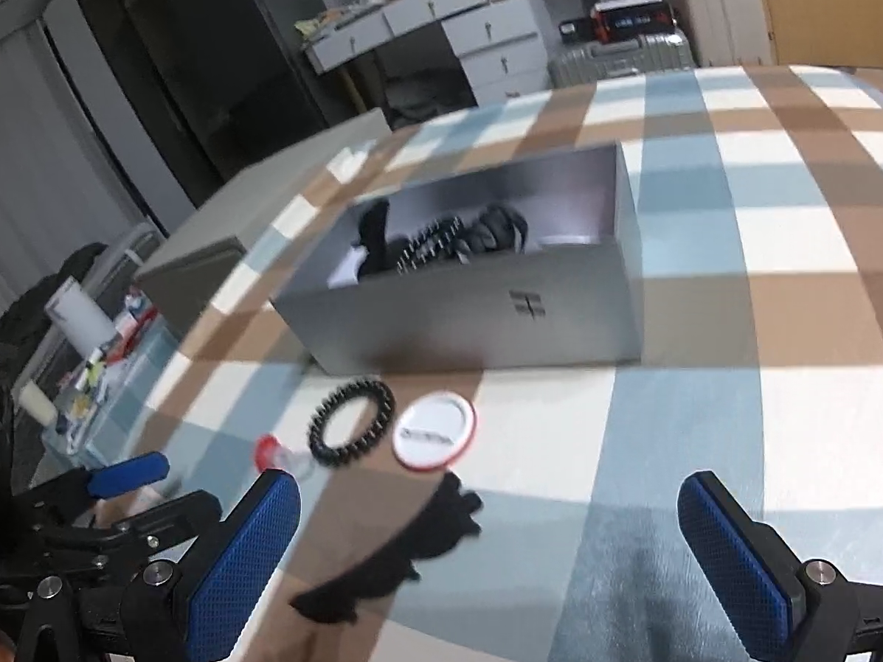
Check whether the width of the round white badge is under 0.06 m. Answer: Yes.
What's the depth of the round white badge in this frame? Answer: Judging by eye, the round white badge is 0.20 m from the camera.
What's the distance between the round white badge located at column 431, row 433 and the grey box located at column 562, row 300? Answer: The round white badge located at column 431, row 433 and the grey box located at column 562, row 300 sit about 0.08 m from each other.
